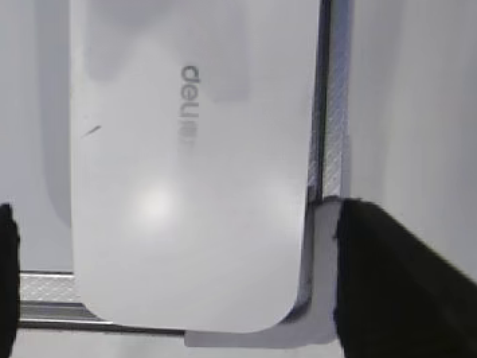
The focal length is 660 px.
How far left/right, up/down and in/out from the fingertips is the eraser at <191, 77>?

0.5 cm right, 1.3 cm up and 5.0 cm forward

